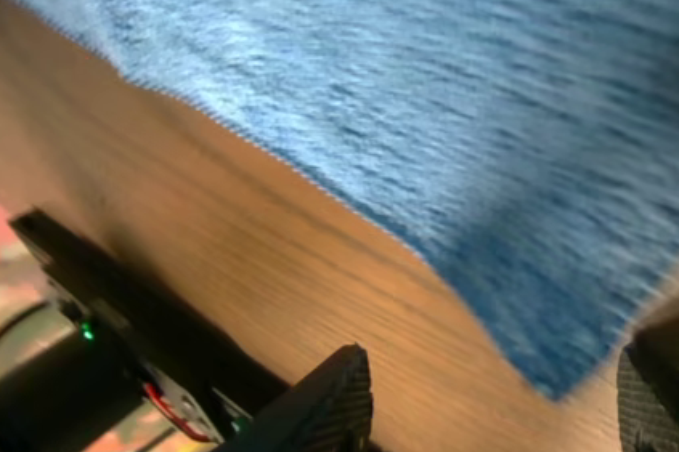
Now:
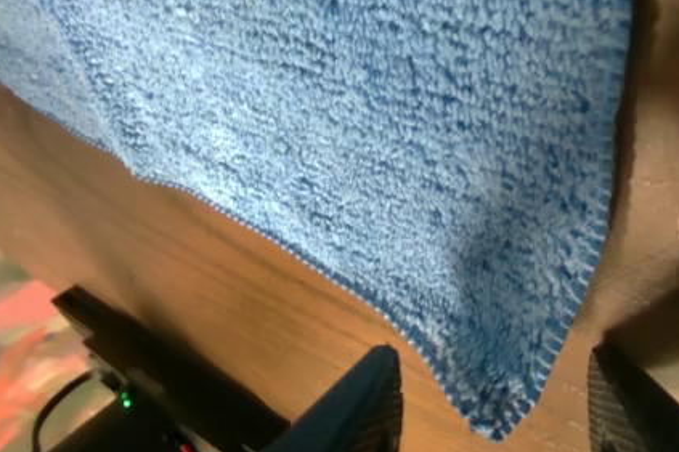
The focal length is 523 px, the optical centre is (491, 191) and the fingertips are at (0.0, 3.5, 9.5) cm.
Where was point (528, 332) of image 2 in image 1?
[603, 280]
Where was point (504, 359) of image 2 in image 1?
[571, 309]
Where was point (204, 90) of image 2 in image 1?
out of view
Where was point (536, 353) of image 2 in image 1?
[609, 306]
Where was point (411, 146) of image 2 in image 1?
[492, 43]
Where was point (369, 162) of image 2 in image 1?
[430, 65]
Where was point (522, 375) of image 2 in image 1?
[592, 330]
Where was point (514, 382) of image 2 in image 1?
[581, 336]
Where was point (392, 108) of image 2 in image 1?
out of view
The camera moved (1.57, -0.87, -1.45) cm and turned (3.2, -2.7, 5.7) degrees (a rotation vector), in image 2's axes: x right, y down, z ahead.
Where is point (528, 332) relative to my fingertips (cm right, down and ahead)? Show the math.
In image 1: (603, 280)
Lens distortion: small
Corrected for the turn = (603, 280) rotated by (-3.2, 2.7, -5.7) degrees = (640, 298)
Parallax in x = 640 − 528 = 112 px
Pixels from centre = 640 − 491 = 149 px
Depth = (focal length × move right − pixels from centre × move ahead) ÷ parallax = (523 × 1.57 − 149 × (-1.45)) ÷ 112 = (821.11 − (-216.05)) ÷ 112 = 1037.16 ÷ 112 = 9.3 cm
Right of the camera = (x − centre x) × depth ÷ focal length = (528 − 491) × 9.3 ÷ 523 = 0.7 cm
Down from the camera = (y − centre y) × depth ÷ focal length = (332 − 191) × 9.3 ÷ 523 = 2.5 cm
From the fingertips = (right, down, depth) − fingertips = (0.7, 2.5, 9.3) − (0.0, 3.5, 9.5) = (0.7, -1.0, -0.2) cm
Is that point where the fingertips would close? yes
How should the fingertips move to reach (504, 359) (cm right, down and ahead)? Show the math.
In image 1: (571, 309)
Lens distortion: small
Corrected for the turn = (571, 309) rotated by (-3.2, 2.7, -5.7) degrees = (611, 331)
Parallax in x = 611 − 504 = 107 px
Pixels from centre = 611 − 491 = 120 px
Depth = (focal length × move right − pixels from centre × move ahead) ÷ parallax = (523 × 1.57 − 120 × (-1.45)) ÷ 107 = (821.11 − (-174)) ÷ 107 = 995.11 ÷ 107 = 9.3 cm
Right of the camera = (x − centre x) × depth ÷ focal length = (504 − 491) × 9.3 ÷ 523 = 0.2 cm
Down from the camera = (y − centre y) × depth ÷ focal length = (359 − 191) × 9.3 ÷ 523 = 3.0 cm
From the fingertips = (right, down, depth) − fingertips = (0.2, 3.0, 9.3) − (0.0, 3.5, 9.5) = (0.2, -0.5, -0.2) cm
Is that point where the fingertips would close? yes
